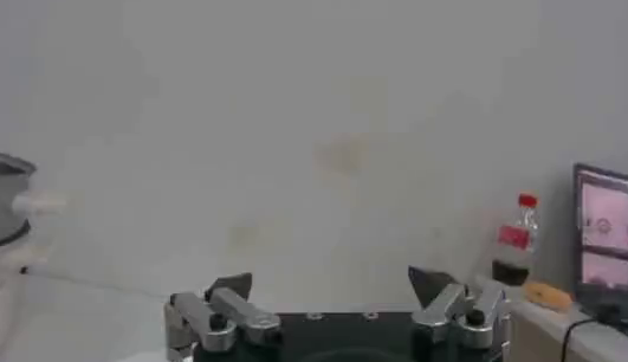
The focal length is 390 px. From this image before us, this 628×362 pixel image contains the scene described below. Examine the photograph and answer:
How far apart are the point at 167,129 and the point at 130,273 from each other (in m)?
0.270

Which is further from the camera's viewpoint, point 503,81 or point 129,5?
point 503,81

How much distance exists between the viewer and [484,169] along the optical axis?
29.45 inches

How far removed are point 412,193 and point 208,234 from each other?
38.9cm

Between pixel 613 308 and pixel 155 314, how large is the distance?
0.736 m

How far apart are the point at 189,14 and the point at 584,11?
741 millimetres

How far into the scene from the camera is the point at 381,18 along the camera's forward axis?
698 mm

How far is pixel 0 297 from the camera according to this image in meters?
0.432

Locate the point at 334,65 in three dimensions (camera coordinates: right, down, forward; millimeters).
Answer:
(36, -208, 699)

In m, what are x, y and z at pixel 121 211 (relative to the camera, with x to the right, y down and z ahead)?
(-0.346, 0.054, 0.689)

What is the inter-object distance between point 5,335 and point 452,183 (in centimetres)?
72.4

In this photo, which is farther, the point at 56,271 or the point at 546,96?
the point at 546,96

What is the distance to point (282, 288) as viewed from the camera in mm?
726

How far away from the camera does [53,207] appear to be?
0.430 meters

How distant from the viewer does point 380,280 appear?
746 mm

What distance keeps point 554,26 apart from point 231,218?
712 millimetres

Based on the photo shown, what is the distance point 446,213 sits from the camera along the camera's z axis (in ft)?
2.457

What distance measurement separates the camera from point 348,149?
717mm

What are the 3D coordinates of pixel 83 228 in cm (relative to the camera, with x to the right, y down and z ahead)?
(-41.3, 8.6, 68.5)

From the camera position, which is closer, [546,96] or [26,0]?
[26,0]

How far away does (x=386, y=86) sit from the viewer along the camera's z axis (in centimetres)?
71.2
